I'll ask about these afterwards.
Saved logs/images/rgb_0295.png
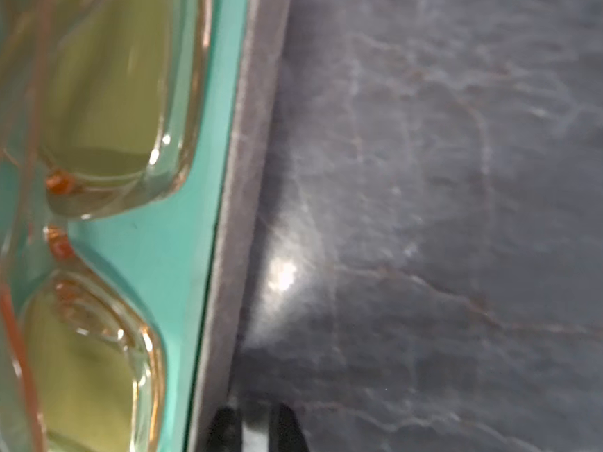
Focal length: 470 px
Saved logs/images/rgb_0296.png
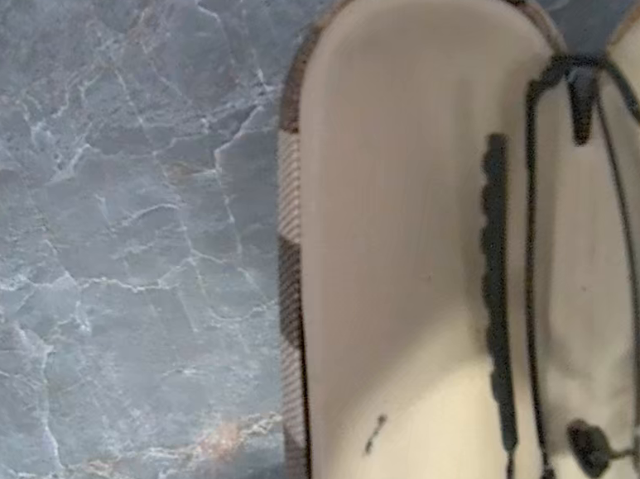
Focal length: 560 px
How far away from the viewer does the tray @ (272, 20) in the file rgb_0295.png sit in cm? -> 6.7
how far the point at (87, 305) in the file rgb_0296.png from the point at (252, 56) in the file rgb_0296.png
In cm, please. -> 8.4
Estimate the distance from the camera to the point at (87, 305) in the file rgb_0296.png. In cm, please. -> 16.5
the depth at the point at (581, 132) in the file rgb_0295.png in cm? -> 6.7
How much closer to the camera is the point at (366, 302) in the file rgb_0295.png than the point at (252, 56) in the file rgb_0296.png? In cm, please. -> 5.1
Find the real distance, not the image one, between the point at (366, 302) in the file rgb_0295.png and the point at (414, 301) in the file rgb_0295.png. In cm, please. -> 0.8
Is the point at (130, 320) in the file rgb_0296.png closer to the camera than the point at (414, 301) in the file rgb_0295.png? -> no
